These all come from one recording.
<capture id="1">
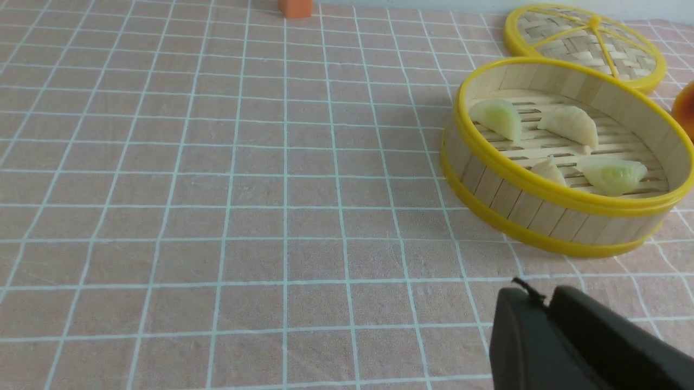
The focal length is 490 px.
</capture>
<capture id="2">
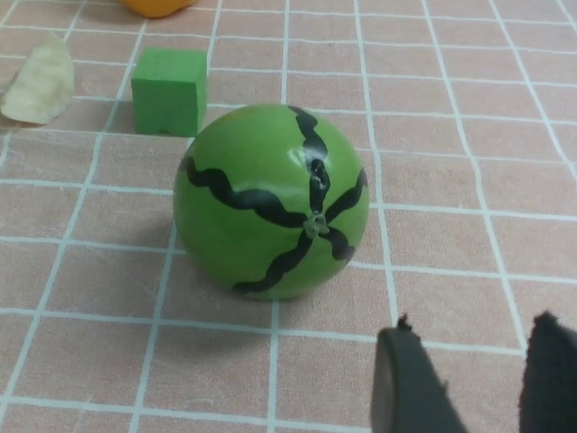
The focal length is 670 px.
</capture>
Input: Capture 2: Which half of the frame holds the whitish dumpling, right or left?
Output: left
